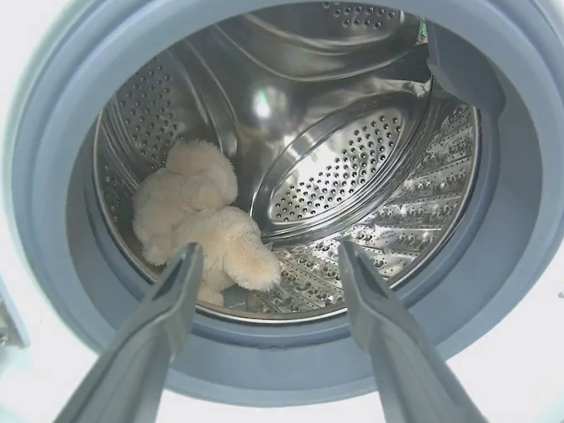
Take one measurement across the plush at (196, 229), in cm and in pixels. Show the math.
Physical size ≈ 20.0 cm
Opposite edges: (165, 164), (225, 288)
Size in pixels = √((225 - 165)² + (288 - 164)²) = 138 px
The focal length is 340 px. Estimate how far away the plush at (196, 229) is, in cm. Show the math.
Depth = focal length · physical size / size in pixels = 340 · 20.0 / 138 = 49.3 cm
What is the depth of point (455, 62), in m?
0.20
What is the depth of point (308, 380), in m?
0.31
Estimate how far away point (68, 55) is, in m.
0.14
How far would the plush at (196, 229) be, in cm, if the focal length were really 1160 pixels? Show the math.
Depth = focal length · physical size / size in pixels = 1160 · 20.0 / 138 = 168.1 cm
